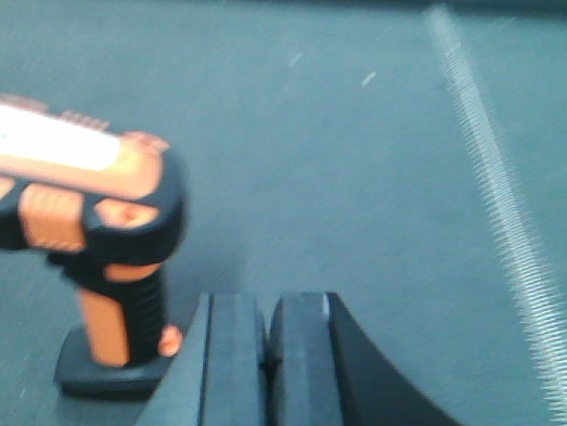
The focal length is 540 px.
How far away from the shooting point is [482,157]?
1.761 feet

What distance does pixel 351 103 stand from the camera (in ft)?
1.952

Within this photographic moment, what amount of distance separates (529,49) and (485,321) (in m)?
0.459

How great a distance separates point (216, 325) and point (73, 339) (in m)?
0.272

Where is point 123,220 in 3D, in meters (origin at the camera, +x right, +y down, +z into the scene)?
(-0.067, 0.003, 0.225)

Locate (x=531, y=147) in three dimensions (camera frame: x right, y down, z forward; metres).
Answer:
(0.249, -0.066, 0.553)

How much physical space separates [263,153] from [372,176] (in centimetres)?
10.5

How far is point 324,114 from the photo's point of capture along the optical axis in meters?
0.578

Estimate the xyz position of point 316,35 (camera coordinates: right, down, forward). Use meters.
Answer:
(0.043, -0.234, 0.703)

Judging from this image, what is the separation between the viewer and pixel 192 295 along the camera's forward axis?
394 mm

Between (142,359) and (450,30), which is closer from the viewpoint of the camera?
(142,359)

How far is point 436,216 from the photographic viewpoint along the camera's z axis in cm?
47.2

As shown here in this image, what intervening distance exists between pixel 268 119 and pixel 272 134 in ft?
0.086

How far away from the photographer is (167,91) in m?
0.585

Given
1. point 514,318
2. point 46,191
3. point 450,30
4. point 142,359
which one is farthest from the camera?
point 450,30

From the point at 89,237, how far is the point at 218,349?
0.480 ft

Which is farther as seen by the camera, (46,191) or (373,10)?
(373,10)

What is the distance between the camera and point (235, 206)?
46.4 cm

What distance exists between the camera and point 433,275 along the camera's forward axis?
424mm

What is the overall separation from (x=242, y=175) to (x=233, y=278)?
0.120m

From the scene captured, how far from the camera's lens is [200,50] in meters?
0.654

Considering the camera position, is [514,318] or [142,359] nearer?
[142,359]

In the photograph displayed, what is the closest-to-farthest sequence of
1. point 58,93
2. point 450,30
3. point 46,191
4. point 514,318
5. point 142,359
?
point 46,191 → point 142,359 → point 514,318 → point 58,93 → point 450,30
